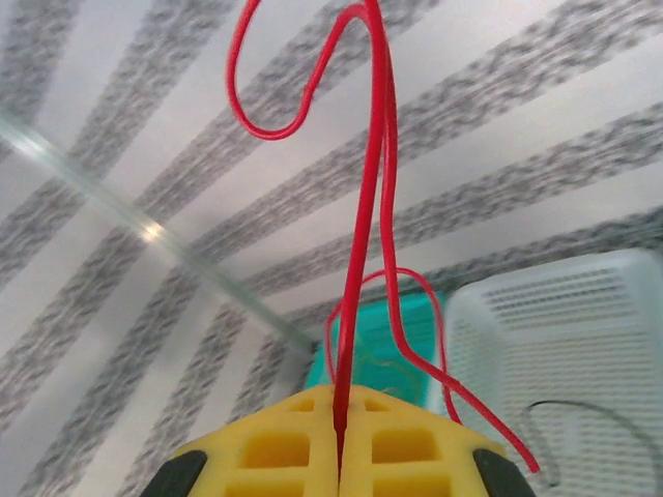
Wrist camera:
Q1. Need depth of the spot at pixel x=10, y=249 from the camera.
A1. 66.1 centimetres.

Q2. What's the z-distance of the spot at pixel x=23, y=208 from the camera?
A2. 68.7 centimetres.

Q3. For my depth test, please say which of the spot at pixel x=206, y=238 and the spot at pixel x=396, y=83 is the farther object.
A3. The spot at pixel x=206, y=238.

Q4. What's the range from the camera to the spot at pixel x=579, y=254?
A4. 55.5 centimetres.

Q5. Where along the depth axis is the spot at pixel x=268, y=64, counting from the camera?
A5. 48.4 centimetres.

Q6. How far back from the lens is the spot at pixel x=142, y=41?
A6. 51.6 centimetres.

